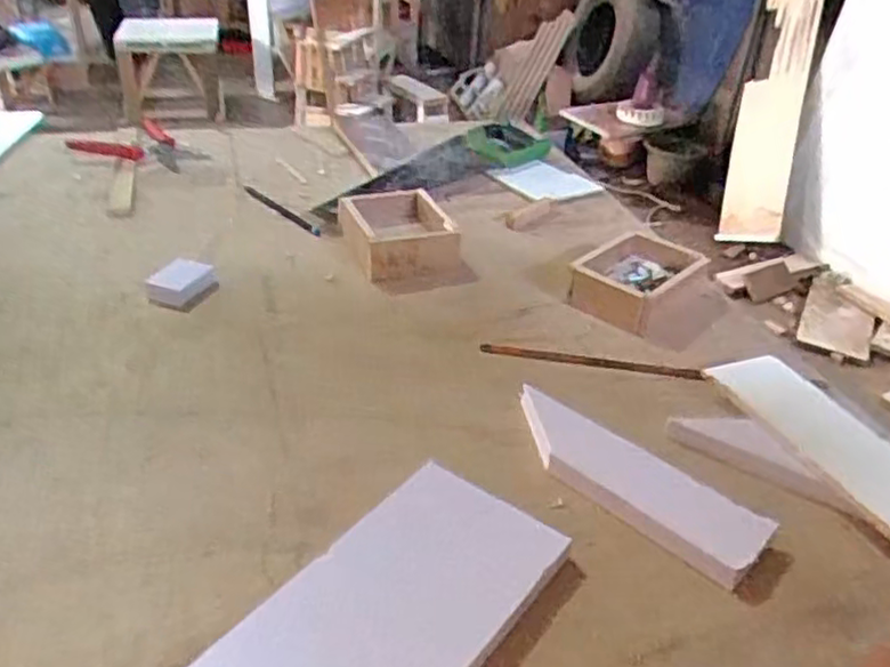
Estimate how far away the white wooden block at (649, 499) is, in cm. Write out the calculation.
Endpoints: (519, 402), (770, 541)
True size ~ 21.2 cm
Size in pixels = sqrt((770 - 519)**2 + (541 - 402)**2) = 287 px
Focal length ~ 760 px
Depth = focal length * true size / size in pixels = 760 * 21.2 / 287 = 56.1 cm
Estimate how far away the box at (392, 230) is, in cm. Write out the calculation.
Endpoints: (341, 233), (460, 233)
True size ~ 13.7 cm
Size in pixels = 460 - 341 = 119 px
Depth = focal length * true size / size in pixels = 760 * 13.7 / 119 = 87.5 cm
